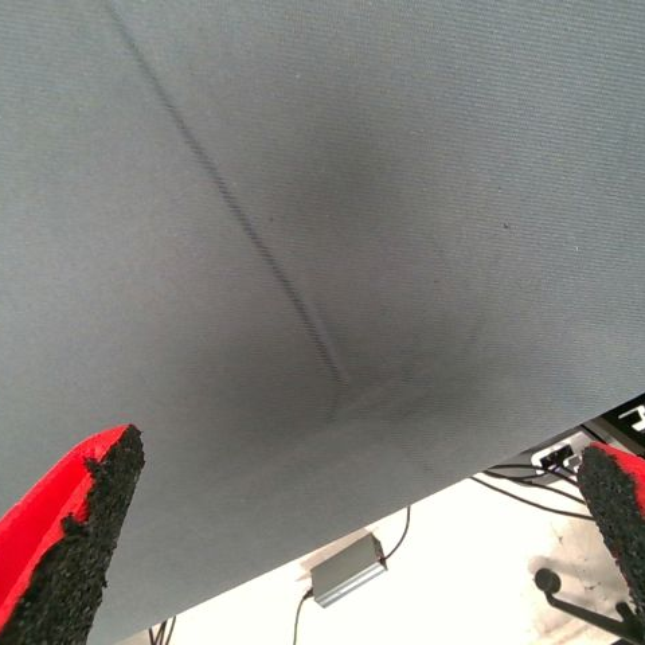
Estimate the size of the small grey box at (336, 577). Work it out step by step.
True size ≈ 21.4 cm
Opposite edges: (313, 592), (380, 550)
Size in the image = √((380 − 313)² + (592 − 550)²) = 79 px
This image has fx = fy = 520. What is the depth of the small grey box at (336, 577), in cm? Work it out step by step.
Distance from the camera = focal length × true size / size in the image = 520 × 21.4 / 79 = 140.9 cm
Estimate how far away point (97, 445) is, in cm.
8.5
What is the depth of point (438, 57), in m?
0.14
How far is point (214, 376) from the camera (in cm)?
17.7
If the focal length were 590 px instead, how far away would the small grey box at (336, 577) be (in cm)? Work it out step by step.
Distance from the camera = focal length × true size / size in the image = 590 × 21.4 / 79 = 159.8 cm
